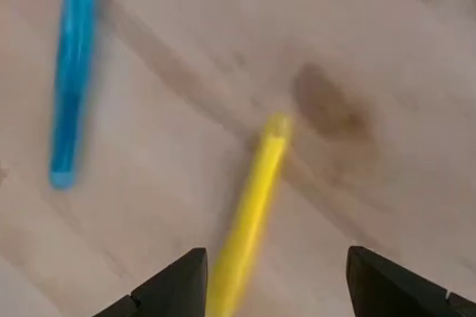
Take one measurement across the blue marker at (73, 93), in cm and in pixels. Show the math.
Real span ≈ 1.1 cm
Edge pixels: (56, 92), (84, 95)
Span in pixels = √((84 − 56)² + (95 − 92)²) = 28 px
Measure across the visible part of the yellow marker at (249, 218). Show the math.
Real span ≈ 1.2 cm
Edge pixels: (236, 214), (263, 224)
Span in pixels = √((263 − 236)² + (224 − 214)²) = 29 px
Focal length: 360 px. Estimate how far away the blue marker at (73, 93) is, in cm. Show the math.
Distance = focal length × real span ÷ span in pixels = 360 × 1.1 ÷ 28 = 14.1 cm
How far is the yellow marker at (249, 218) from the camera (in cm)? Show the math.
Distance = focal length × real span ÷ span in pixels = 360 × 1.2 ÷ 29 = 14.9 cm
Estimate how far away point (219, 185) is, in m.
0.15
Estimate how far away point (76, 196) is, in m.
0.16
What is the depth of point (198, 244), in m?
0.16
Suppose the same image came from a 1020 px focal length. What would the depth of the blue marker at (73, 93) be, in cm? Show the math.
Distance = focal length × real span ÷ span in pixels = 1020 × 1.1 ÷ 28 = 40.1 cm
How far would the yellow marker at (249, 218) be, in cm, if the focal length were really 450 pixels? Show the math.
Distance = focal length × real span ÷ span in pixels = 450 × 1.2 ÷ 29 = 18.6 cm
